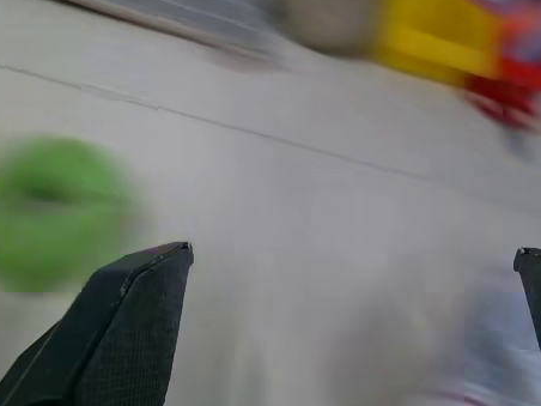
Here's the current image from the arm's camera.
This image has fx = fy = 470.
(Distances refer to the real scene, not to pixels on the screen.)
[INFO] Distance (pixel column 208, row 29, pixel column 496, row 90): 0.31 meters.
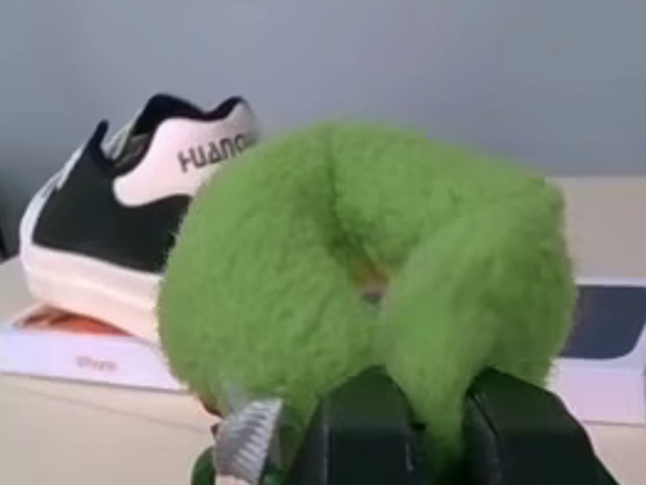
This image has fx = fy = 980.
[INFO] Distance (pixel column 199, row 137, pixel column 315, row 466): 0.40 meters.
